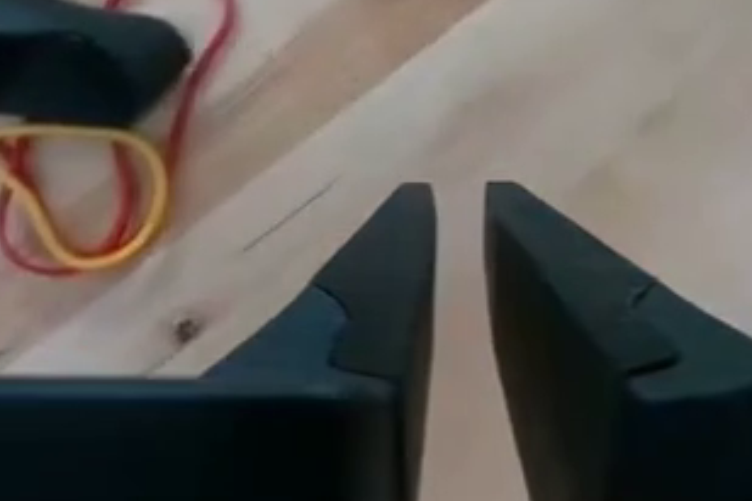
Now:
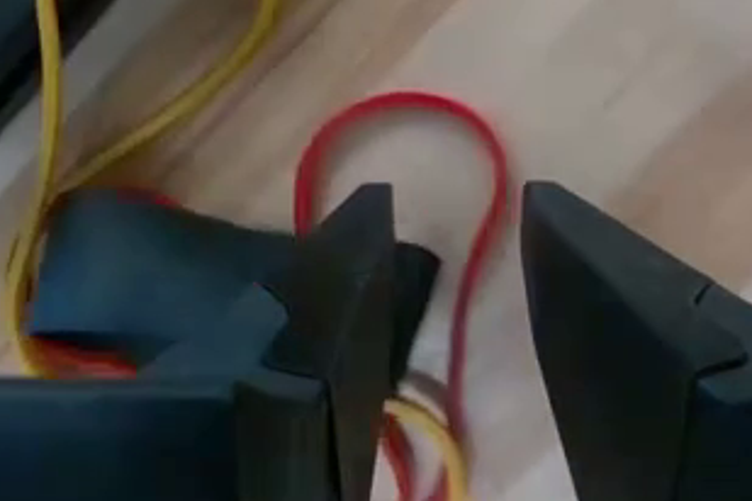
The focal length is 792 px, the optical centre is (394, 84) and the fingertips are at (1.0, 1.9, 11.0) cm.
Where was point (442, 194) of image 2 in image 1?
[193, 20]
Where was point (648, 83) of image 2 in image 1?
out of view
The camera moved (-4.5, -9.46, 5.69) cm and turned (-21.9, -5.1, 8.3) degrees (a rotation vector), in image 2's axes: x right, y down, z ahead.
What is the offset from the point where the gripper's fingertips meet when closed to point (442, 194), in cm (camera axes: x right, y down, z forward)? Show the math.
Same point in image 1: (193, 20)
Lens distortion: small
Corrected for the turn = (193, 20) rotated by (21.9, 5.1, -8.3) degrees = (219, -276)
Shift in y = -276 − 194 = -470 px
Pixels from centre = -276 − 84 = -360 px
Depth = (focal length × move down − pixels from centre × move ahead) / shift = (792 × (-9.46) − (-360) × 5.69) / (-470) = (-7492.32 − (-2048.4)) / (-470) = -5443.92 / (-470) = 11.6 cm
Right of the camera = (x − centre x) × depth / focal length = (442 − 394) × 11.6 / 792 = 0.7 cm
Down from the camera = (y − centre y) × depth / focal length = (194 − 84) × 11.6 / 792 = 1.6 cm
Offset = (right, down, depth) − fingertips = (0.7, 1.6, 11.6) − (1.0, 1.9, 11.0) = (-0.3, -0.3, 0.6) cm
Between the fingers? maybe
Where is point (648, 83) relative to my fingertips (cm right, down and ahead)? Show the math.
Same point in image 1: out of view, so can't triangulate
Depth by eye ≈ 11.0 cm
Right of the camera = (x − centre x) × depth / focal length = (648 − 394) × 11.0 / 792 = 3.5 cm
Down from the camera = (y − centre y) × depth / focal length = (83 − 84) × 11.0 / 792 = 0.0 cm
Offset = (right, down, depth) − fingertips = (3.5, 0.0, 11.0) − (1.0, 1.9, 11.0) = (2.5, -1.9, 0.0) cm
Between the fingers? maybe
